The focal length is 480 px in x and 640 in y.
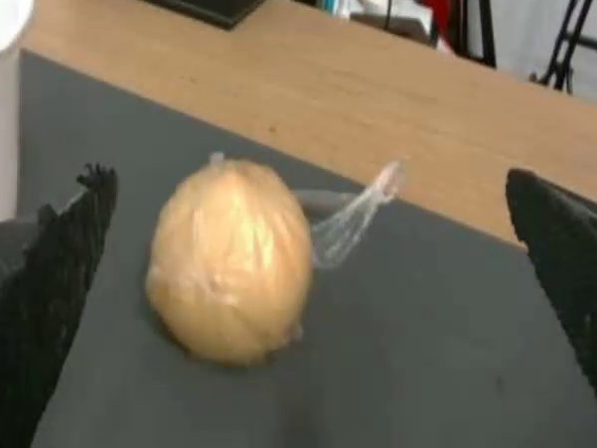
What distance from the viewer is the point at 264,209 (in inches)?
8.29

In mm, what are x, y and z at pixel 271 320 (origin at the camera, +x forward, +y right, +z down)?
(210, -12, 31)

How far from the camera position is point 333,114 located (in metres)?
0.394

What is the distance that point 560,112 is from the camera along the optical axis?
1.513 feet

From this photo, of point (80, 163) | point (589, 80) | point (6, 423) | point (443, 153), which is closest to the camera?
point (6, 423)

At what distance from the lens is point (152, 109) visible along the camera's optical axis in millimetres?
355

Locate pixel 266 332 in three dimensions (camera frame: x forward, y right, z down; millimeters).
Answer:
(210, -14, 35)

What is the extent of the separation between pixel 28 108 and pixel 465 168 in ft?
1.057

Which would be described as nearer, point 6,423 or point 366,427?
point 6,423

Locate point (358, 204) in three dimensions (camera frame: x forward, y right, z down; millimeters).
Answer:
(285, 35, -9)

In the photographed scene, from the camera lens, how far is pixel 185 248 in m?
0.204

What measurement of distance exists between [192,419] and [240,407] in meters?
0.021

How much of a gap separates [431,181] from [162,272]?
21.5cm

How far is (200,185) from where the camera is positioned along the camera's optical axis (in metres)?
0.211

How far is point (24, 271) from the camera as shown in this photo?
84 mm

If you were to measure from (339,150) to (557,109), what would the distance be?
0.798 feet

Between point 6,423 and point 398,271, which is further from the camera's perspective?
point 398,271

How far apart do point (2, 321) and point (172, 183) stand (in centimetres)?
23.1

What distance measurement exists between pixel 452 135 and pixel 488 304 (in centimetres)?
15.2

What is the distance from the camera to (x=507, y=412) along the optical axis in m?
0.236

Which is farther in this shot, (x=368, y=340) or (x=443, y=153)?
(x=443, y=153)

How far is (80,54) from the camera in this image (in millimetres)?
397

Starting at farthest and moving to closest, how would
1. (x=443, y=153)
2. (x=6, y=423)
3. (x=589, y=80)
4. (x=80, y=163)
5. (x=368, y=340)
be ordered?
(x=589, y=80) > (x=443, y=153) > (x=80, y=163) > (x=368, y=340) > (x=6, y=423)
